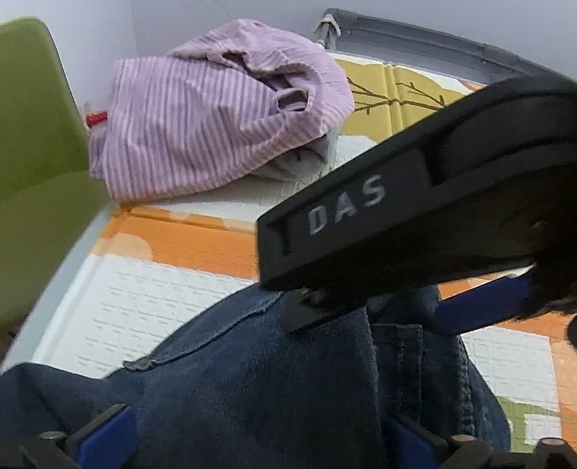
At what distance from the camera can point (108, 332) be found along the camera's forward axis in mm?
287

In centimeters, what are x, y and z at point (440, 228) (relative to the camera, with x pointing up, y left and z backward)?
(0.2, -3.6, -9.3)

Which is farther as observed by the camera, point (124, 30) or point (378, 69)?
point (124, 30)

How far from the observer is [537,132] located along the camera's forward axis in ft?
0.231

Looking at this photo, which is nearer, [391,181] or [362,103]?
[391,181]

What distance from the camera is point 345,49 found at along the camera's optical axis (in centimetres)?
162.3

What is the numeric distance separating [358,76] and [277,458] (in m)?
0.672

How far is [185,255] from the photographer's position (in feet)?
1.147

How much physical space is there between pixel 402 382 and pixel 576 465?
147mm

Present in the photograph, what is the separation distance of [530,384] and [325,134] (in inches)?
11.72

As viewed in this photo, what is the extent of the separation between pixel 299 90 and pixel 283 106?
2.4cm

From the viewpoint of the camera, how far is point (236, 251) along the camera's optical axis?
35.5cm

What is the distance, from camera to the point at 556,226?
0.091 meters

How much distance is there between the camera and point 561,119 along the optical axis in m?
0.068

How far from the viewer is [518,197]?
0.259ft

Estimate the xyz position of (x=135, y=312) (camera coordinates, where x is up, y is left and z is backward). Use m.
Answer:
(-0.059, 0.120, -0.303)

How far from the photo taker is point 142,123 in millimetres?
392

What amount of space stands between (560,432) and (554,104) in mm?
311

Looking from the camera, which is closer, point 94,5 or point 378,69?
point 378,69

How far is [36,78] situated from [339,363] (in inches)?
41.31

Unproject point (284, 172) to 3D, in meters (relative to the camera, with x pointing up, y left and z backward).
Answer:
(0.064, 0.004, -0.417)

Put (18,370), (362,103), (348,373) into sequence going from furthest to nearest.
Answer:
1. (362,103)
2. (18,370)
3. (348,373)

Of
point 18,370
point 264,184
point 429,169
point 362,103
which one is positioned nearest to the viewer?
point 429,169
